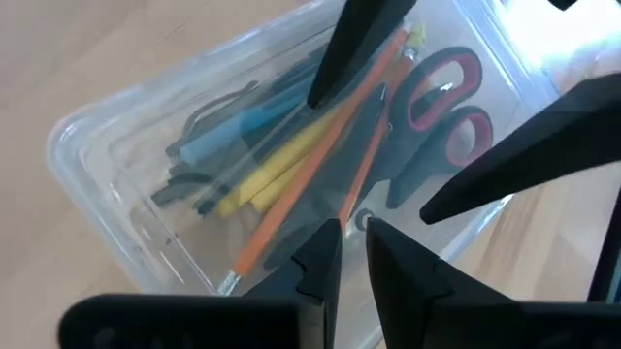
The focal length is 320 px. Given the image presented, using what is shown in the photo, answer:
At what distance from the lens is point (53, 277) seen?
0.366 ft

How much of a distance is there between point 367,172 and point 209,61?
3.52 inches

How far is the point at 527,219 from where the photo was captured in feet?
0.59

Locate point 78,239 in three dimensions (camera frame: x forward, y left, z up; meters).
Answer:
(0.115, 0.087, -0.023)

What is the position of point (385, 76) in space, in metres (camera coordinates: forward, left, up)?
(0.166, -0.038, 0.054)

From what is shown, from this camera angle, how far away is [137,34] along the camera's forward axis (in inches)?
5.19

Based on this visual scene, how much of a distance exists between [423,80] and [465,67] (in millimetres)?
32

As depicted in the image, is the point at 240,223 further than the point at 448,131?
No

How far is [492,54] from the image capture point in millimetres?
192

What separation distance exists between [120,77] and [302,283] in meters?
0.12

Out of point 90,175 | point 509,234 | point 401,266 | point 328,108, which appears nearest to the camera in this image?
point 401,266

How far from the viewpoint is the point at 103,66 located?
12.6 cm

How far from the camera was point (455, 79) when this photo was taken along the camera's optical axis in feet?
0.59

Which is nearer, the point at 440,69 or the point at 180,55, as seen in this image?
the point at 180,55

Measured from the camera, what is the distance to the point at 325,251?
77 mm

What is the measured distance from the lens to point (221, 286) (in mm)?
128

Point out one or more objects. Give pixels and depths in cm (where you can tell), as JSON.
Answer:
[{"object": "red-handled scissors", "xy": [446, 107], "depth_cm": 17.6}, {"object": "clear plastic supply box", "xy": [107, 184]}]
